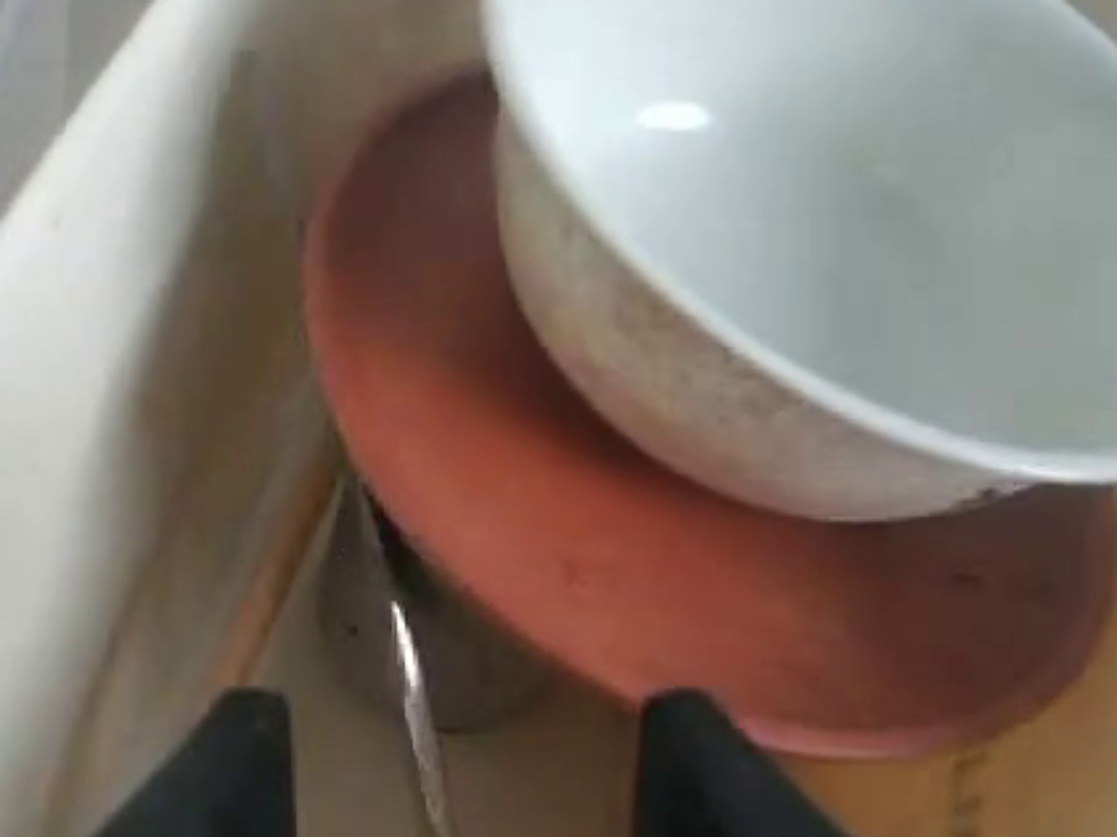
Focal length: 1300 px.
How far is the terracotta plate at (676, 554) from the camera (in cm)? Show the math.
Actual size ≈ 12.2 cm
Edge pixels: (311, 235), (1030, 703)
Apparent size = √((1030 - 311)² + (703 - 235)²) = 858 px
Depth = focal length × actual size / apparent size = 1300 × 12.2 / 858 = 18.5 cm
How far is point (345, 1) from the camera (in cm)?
23.3
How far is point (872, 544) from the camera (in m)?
0.20
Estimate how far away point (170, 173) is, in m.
0.20
